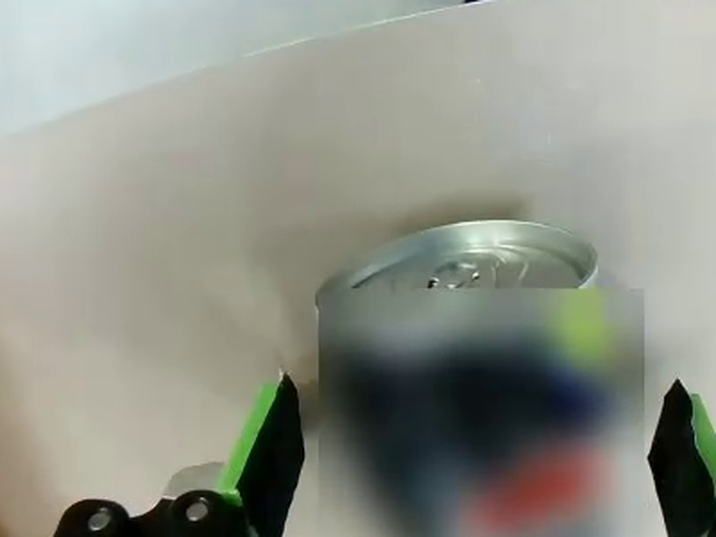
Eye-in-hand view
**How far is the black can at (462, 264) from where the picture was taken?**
Depth: 13.4 cm.

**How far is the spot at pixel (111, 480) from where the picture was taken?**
Depth: 16.0 cm.

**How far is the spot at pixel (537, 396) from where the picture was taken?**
Depth: 10.6 cm.

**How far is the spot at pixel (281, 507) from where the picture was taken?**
Depth: 12.5 cm.

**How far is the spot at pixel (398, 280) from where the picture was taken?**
Depth: 13.4 cm.

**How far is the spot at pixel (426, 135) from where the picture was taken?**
Depth: 13.6 cm.

